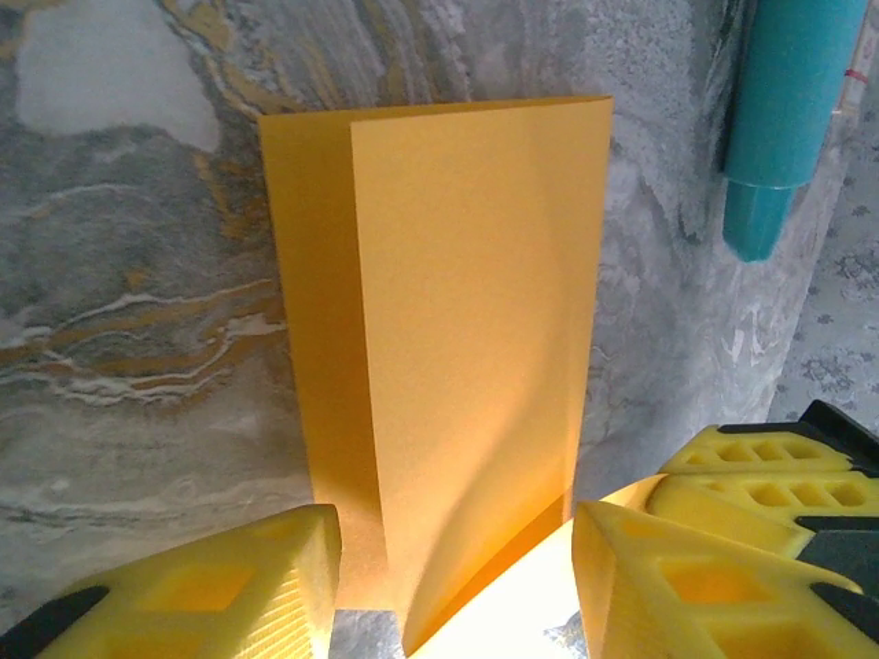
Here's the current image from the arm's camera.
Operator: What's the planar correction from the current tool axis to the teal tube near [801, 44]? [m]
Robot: Right 0.121 meters, then up 0.082 meters.
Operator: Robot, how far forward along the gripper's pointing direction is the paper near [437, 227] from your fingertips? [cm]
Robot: 1.8 centimeters.
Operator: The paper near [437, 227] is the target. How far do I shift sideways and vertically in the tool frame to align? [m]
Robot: Left 0.003 meters, then up 0.049 meters.
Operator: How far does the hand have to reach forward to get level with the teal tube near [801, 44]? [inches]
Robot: 5.6 inches.
